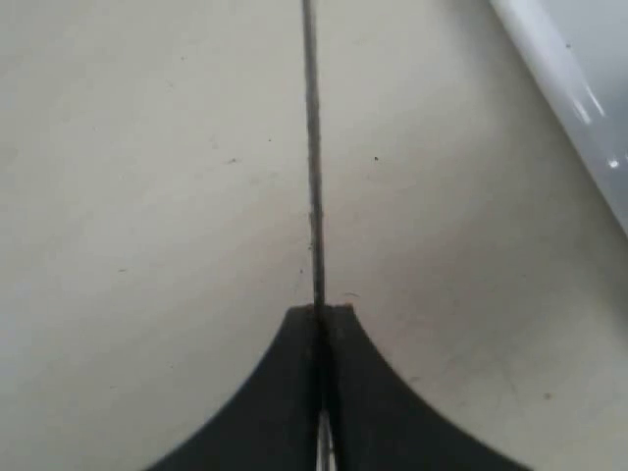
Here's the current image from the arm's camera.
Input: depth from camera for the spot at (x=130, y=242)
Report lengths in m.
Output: About 0.259 meters.
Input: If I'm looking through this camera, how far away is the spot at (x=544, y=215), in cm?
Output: I'd say 20.8 centimeters.
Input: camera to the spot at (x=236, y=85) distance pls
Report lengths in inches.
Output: Maybe 9.9 inches.
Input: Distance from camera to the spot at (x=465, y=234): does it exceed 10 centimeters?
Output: Yep
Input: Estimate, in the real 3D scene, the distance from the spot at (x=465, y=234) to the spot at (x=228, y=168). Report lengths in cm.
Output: Roughly 12.1 centimeters.
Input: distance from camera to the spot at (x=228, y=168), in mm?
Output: Close to 249 millimeters.
